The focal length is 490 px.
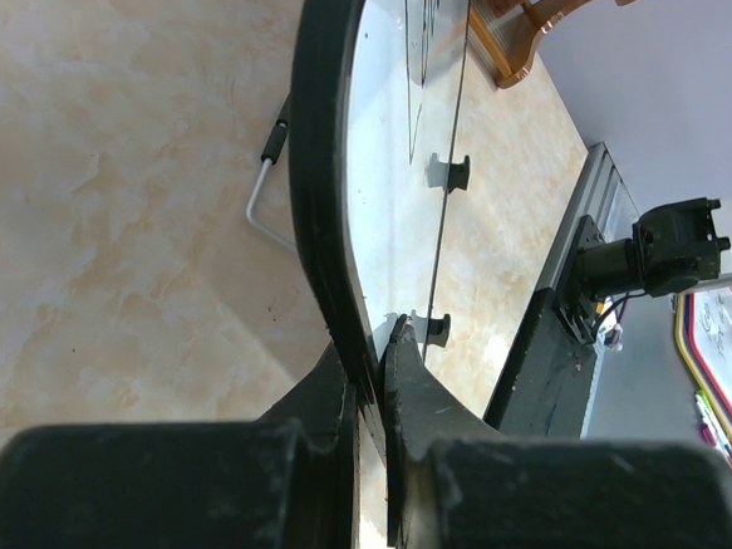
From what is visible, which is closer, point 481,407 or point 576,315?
point 481,407

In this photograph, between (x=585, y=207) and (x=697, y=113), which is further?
(x=697, y=113)

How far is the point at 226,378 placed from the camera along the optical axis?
0.26 m

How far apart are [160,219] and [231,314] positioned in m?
0.06

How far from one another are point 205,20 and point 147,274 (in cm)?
16.8

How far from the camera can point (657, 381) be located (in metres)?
0.71

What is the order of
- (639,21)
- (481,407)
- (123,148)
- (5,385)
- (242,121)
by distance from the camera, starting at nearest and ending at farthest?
(5,385), (123,148), (242,121), (481,407), (639,21)

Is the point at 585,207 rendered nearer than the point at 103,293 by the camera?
No

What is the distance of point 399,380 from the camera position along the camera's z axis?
99 mm

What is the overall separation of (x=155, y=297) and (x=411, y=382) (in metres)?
0.18

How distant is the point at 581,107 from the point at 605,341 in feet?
1.29

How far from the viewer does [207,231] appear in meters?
0.27

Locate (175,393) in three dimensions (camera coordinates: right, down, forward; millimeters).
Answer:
(-93, 58, 238)

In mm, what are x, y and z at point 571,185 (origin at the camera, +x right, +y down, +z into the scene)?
(283, -123, 671)

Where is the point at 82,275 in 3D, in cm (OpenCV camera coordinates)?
(-12.9, 0.1, 22.2)

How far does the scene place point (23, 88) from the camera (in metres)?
0.22

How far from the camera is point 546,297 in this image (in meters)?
0.53

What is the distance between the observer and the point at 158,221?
25.3 centimetres

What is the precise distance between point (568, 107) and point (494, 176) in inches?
14.48

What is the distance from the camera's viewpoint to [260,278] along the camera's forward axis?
0.29m

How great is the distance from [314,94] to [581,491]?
58 mm

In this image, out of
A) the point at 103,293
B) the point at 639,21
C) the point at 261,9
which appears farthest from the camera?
the point at 639,21

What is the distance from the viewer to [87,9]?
25.3 centimetres
